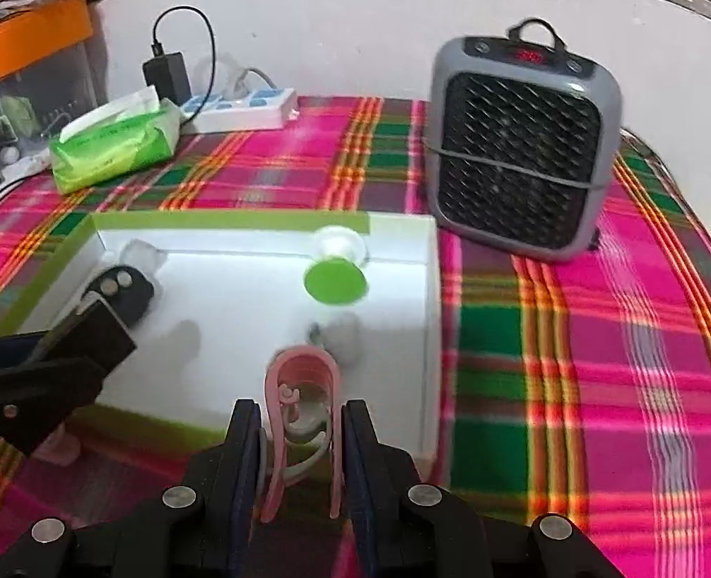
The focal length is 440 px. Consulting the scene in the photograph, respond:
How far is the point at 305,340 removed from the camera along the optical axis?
227 millimetres

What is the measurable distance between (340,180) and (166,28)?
0.428 metres

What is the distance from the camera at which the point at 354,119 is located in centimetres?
46.1

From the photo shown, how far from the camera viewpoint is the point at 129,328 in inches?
9.22

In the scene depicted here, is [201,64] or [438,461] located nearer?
[438,461]

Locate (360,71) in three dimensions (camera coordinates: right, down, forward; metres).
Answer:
(0.013, -0.286, 0.522)

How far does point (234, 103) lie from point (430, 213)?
0.278 metres

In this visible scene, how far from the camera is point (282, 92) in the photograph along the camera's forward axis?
18.35 inches

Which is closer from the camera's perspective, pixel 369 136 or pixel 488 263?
pixel 488 263

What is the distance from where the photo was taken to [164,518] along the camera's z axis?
66 mm

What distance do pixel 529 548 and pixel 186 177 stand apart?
1.257 ft

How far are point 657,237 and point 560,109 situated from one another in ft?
0.594

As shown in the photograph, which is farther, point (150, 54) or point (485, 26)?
point (150, 54)

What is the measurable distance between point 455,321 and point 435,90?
0.444ft

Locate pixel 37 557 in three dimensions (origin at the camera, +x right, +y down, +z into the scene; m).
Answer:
(-0.052, 0.046, 0.048)

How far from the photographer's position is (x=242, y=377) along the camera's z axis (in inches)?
8.24

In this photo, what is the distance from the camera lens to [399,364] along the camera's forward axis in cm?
21.4

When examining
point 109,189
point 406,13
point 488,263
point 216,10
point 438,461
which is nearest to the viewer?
point 438,461

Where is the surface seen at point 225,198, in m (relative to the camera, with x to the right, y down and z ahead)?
(-0.102, -0.074, 0.332)

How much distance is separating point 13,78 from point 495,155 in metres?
0.610

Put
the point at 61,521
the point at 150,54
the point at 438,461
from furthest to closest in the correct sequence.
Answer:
the point at 150,54 → the point at 438,461 → the point at 61,521

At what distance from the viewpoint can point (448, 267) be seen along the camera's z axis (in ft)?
0.884

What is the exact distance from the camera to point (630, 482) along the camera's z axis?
0.528 feet
